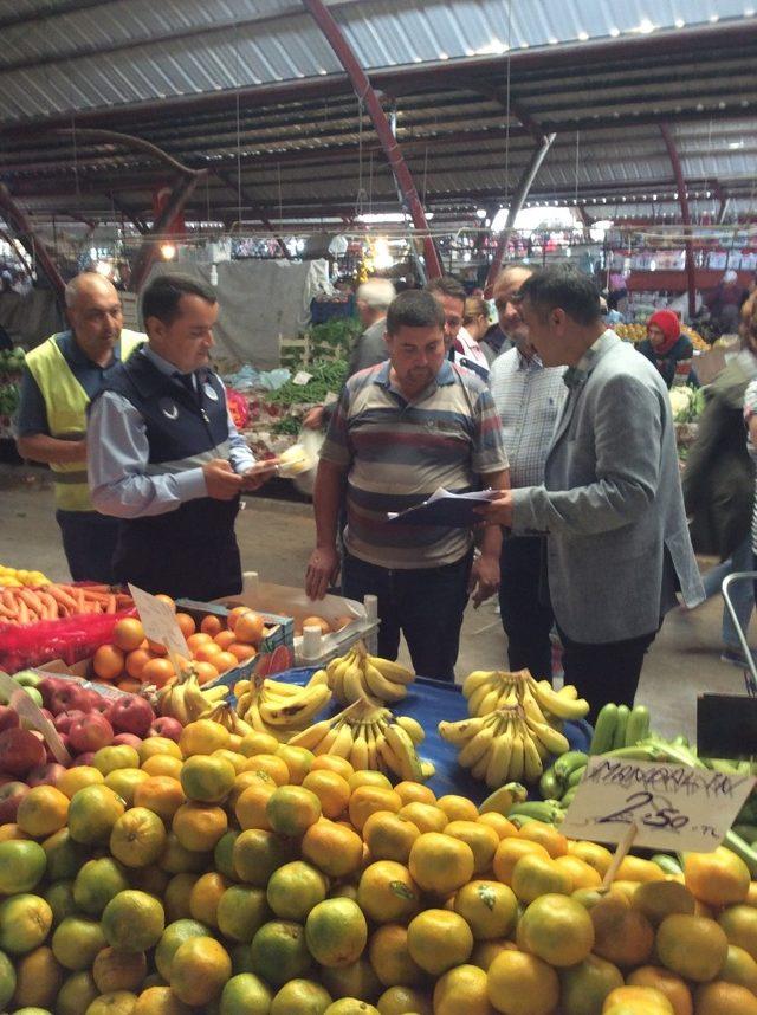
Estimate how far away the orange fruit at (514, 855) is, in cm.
117.0
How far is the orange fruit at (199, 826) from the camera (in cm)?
121.5
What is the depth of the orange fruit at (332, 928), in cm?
106.2
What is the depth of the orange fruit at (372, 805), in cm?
125.1
